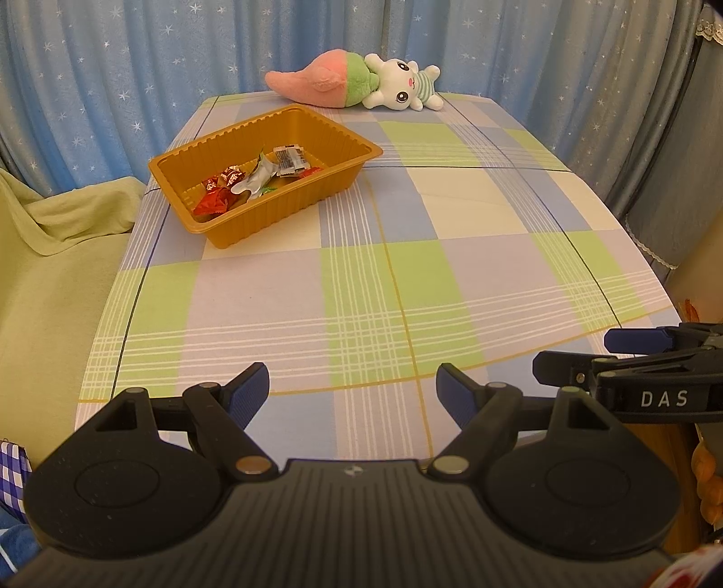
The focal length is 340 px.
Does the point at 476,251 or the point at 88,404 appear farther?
the point at 476,251

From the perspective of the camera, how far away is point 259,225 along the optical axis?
15.71 inches

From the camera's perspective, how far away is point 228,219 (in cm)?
33.2

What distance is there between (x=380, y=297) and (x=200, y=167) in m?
0.342

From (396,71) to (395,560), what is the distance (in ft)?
2.506

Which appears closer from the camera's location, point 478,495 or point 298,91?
point 478,495

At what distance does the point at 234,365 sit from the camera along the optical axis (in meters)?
0.297

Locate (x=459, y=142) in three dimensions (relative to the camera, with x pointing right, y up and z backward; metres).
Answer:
(0.208, 0.283, -0.596)

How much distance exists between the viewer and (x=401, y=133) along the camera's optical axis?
0.601 meters

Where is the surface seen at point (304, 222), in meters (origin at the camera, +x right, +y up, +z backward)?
(-0.063, 0.083, -0.426)

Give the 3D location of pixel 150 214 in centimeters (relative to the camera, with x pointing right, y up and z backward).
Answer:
(-30.2, 10.7, -43.0)

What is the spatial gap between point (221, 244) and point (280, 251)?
73 mm

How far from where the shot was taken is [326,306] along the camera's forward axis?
1.134ft

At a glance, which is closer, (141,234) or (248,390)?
(248,390)

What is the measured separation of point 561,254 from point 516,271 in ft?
0.330

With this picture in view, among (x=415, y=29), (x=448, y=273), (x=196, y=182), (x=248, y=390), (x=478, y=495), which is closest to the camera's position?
(x=478, y=495)

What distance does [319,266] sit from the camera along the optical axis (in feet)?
1.246

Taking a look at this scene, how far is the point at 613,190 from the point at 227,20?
5.310 feet

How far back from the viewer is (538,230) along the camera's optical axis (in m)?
0.443

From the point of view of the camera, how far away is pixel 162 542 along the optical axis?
3.5 centimetres

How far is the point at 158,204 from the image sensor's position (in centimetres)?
44.4

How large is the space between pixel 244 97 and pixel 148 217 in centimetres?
48.1

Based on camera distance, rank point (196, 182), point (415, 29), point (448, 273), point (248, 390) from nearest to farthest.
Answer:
point (248, 390) < point (448, 273) < point (196, 182) < point (415, 29)
